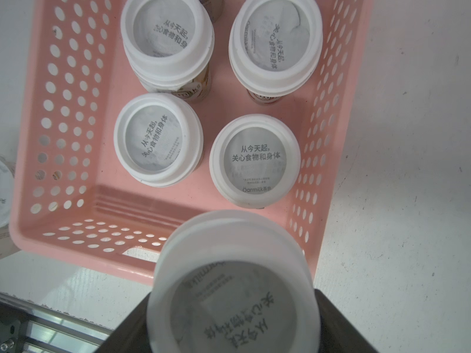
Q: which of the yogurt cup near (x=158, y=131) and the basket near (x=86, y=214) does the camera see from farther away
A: the basket
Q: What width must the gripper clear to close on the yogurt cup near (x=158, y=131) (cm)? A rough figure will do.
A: around 7 centimeters
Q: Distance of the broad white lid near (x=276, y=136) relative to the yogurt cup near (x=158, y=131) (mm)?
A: around 95 millimeters
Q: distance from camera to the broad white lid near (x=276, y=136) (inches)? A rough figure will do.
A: around 6 inches
